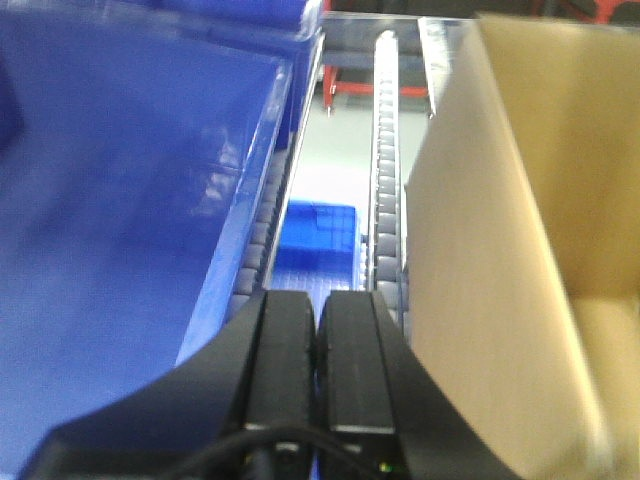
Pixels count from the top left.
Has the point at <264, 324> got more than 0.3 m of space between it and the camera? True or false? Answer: false
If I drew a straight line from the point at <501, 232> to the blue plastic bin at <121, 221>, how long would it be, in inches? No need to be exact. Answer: Somewhere around 16 in.
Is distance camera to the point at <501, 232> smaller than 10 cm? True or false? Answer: false
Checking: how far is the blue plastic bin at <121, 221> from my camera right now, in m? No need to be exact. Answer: It's 0.54 m away.
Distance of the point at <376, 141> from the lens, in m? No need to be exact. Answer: About 0.73 m.
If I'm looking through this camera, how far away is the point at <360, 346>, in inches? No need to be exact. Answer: Approximately 4 in.
